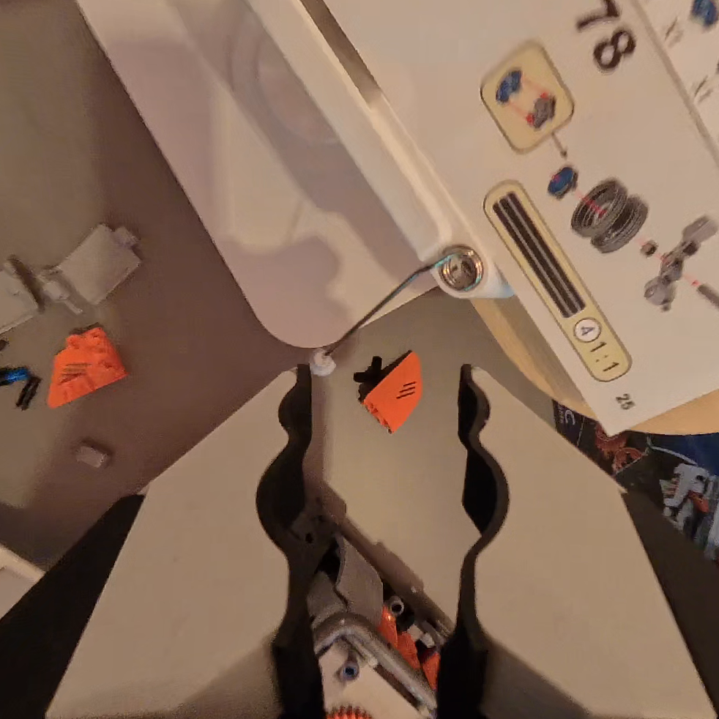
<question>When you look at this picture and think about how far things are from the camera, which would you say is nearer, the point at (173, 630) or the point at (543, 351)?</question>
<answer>the point at (173, 630)</answer>
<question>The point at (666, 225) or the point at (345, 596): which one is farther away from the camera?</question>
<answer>the point at (345, 596)</answer>
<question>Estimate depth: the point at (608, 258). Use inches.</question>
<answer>5.4 inches</answer>
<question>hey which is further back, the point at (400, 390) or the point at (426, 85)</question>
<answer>the point at (400, 390)</answer>
